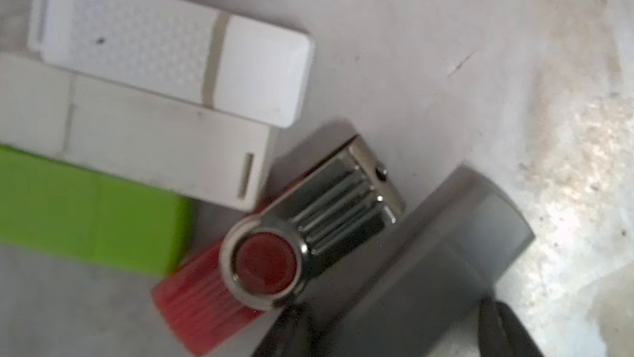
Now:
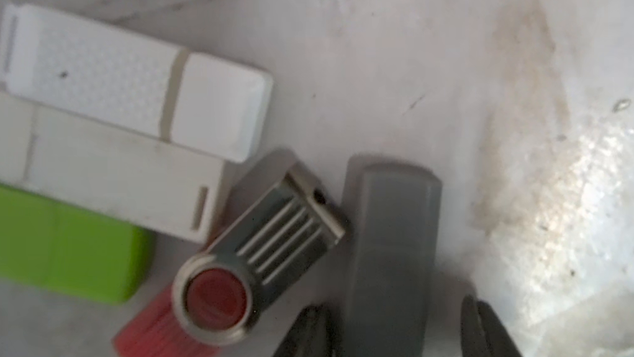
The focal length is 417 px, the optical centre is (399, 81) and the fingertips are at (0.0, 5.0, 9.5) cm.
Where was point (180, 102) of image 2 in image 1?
[222, 67]
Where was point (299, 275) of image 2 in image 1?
[350, 249]
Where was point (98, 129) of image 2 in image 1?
[138, 97]
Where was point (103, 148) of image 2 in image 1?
[144, 116]
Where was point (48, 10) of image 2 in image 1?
out of view
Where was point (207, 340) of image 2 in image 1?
[252, 303]
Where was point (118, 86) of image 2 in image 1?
[157, 51]
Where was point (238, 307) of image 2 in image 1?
[288, 272]
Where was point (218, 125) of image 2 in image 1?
[261, 91]
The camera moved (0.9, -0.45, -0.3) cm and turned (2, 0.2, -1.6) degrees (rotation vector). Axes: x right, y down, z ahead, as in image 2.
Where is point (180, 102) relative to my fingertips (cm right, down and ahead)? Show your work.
Same point in image 1: (222, 67)
Lens distortion: small
Corrected for the turn = (222, 67) rotated by (-2, -0.2, 1.6) degrees = (221, 77)
Disparity in x = 221 - 180 = 41 px
Pixels from centre = 221 - 399 = -178 px
Depth = (focal length · move right - pixels from centre · move ahead) / disparity = (417 · 0.9 - (-178) · (-0.3)) / 41 = (375.3 - 53.4) / 41 = 321.9 / 41 = 7.9 cm
Right of the camera = (x - centre x) · depth / focal length = (180 - 399) · 7.9 / 417 = -4.1 cm
Down from the camera = (y - centre y) · depth / focal length = (102 - 81) · 7.9 / 417 = 0.4 cm
Offset = (right, down, depth) - fingertips = (-4.1, 0.4, 7.9) - (0.0, 5.0, 9.5) = (-4.1, -4.6, -1.6) cm
Between the fingers? no
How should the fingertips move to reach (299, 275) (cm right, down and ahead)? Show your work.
Same point in image 1: (350, 249)
Lens distortion: small
Corrected for the turn = (350, 249) rotated by (-2, -0.2, 1.6) degrees = (343, 265)
Disparity in x = 343 - 299 = 44 px
Pixels from centre = 343 - 399 = -56 px
Depth = (focal length · move right - pixels from centre · move ahead) / disparity = (417 · 0.9 - (-56) · (-0.3)) / 44 = (375.3 - 16.8) / 44 = 358.5 / 44 = 8.1 cm
Right of the camera ≈ -1.9 cm
Down from the camera ≈ 3.5 cm
Offset = (right, down, depth) - fingertips = (-1.9, 3.5, 8.1) - (0.0, 5.0, 9.5) = (-1.9, -1.5, -1.4) cm
Between the fingers? no
